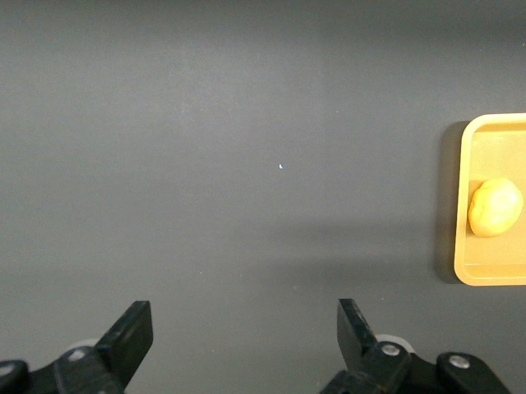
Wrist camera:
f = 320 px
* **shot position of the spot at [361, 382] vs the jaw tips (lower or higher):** lower
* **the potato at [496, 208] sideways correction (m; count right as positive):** 0.34
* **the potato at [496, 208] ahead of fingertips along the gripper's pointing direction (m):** 0.29
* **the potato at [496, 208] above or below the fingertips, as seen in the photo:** above
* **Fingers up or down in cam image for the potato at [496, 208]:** up
